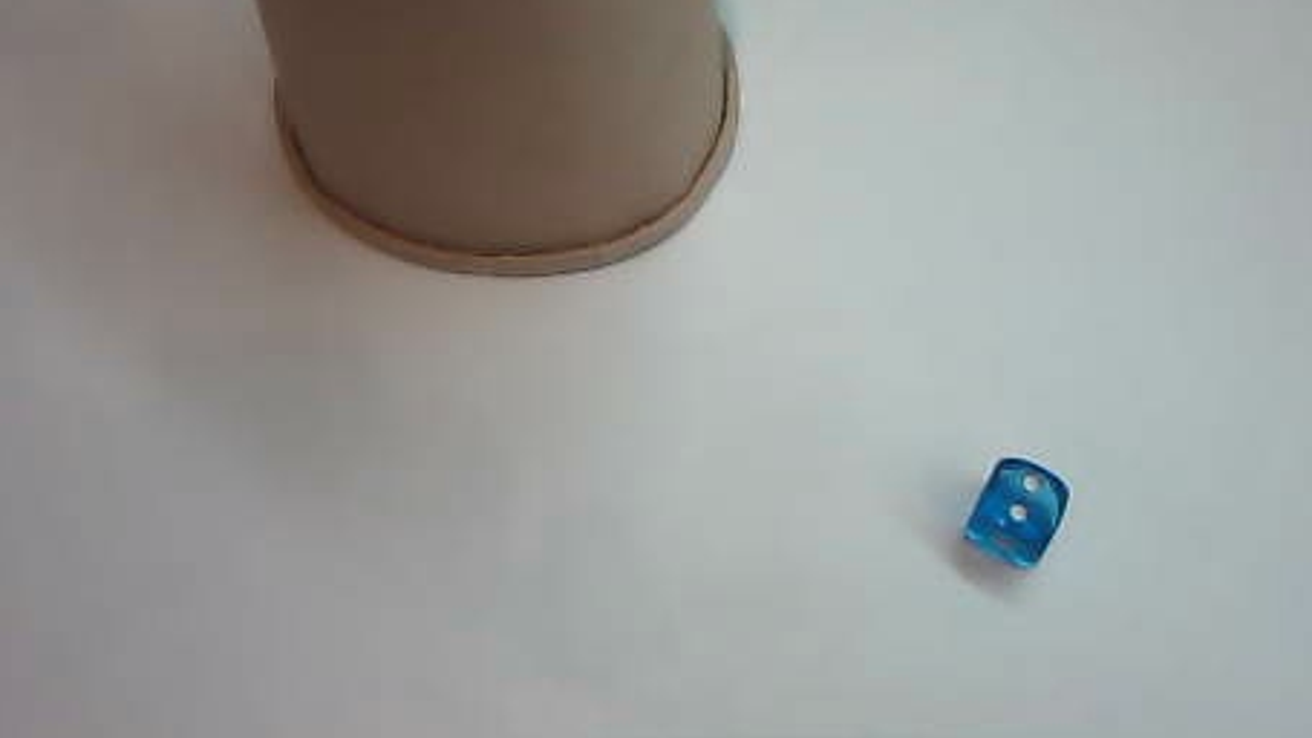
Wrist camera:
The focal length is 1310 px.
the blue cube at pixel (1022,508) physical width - 11 millimeters
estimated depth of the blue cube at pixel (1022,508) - 186 millimeters
